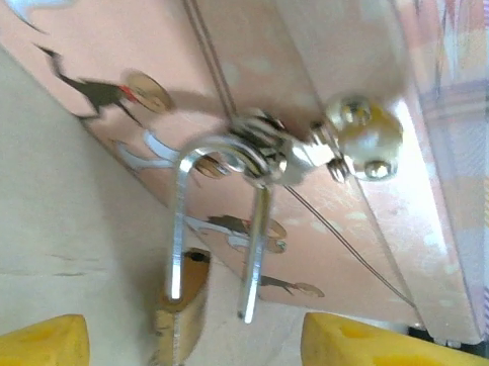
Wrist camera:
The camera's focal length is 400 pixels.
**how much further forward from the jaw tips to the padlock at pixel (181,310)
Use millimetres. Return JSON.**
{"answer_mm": 19}

